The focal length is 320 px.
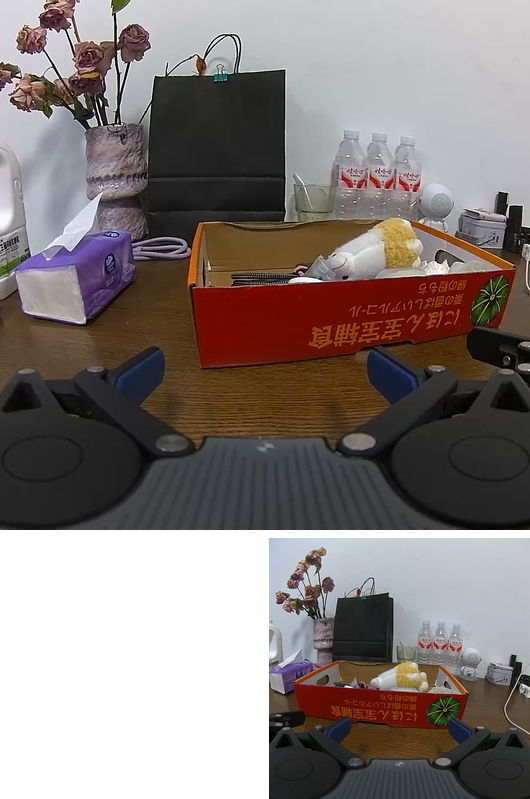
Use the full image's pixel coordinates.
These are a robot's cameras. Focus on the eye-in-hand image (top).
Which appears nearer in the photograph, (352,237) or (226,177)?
(352,237)

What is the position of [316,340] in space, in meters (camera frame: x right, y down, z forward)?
(0.041, 0.060, 0.244)

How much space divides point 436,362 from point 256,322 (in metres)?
0.160

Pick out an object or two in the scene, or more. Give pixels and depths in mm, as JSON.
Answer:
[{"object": "wooden table", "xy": [140, 335], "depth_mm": 285}, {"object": "plush toy", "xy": [375, 250], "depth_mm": 336}, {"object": "red box", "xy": [337, 323], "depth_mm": 241}, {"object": "black bag", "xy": [219, 152], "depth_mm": 544}]

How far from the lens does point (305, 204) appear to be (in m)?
0.640

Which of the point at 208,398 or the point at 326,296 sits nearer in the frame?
the point at 208,398

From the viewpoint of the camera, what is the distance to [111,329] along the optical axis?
0.293 m

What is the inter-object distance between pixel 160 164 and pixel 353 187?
377mm

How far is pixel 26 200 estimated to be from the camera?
2.233 feet

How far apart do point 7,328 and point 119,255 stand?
17.0 cm

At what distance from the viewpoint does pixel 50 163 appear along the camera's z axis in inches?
25.68

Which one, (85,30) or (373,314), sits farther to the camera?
(85,30)

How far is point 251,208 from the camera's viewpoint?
0.572m

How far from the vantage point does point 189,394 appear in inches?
8.39

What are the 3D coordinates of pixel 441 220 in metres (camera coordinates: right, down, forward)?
(0.400, -0.102, 0.642)

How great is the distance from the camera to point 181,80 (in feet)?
1.671

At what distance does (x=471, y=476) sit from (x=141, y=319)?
32.5 centimetres

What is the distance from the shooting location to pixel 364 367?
0.240m
